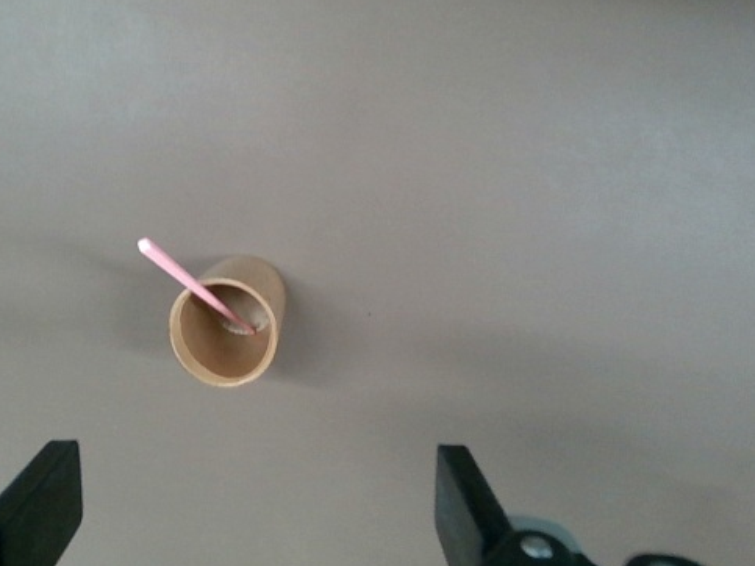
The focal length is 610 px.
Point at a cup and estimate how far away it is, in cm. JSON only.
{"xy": [225, 357], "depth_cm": 52.5}
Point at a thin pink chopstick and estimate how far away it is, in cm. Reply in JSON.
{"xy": [169, 266], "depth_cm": 40.0}
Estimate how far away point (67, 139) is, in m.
0.56
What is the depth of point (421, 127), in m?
0.55
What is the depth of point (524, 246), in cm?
55.9
